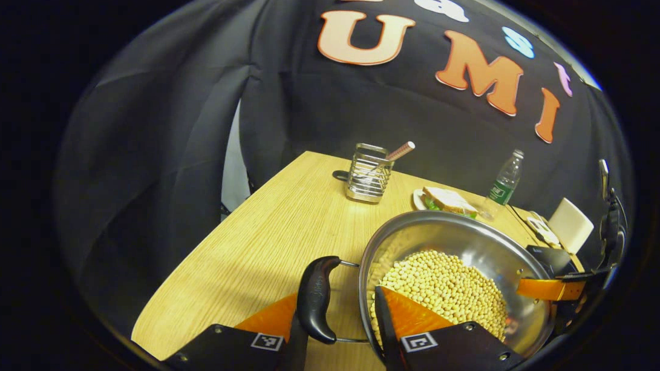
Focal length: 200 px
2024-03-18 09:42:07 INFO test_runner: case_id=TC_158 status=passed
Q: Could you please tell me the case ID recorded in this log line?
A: TC_158
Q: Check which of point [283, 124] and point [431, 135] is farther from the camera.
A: Point [283, 124]
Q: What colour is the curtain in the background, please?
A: Black.
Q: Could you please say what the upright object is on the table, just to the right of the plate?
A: A clear plastic bottle.
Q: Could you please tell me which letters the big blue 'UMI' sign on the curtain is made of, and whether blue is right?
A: U, M and I, but they're orange, not blue.
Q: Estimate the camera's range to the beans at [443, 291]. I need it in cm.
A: ~17 centimeters
